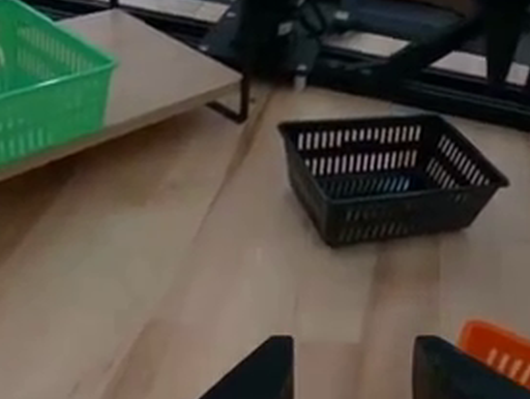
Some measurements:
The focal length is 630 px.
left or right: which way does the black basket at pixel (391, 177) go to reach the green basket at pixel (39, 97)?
left

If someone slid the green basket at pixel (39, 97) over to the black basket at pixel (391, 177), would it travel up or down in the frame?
down

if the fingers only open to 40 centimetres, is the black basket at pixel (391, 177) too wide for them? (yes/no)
no

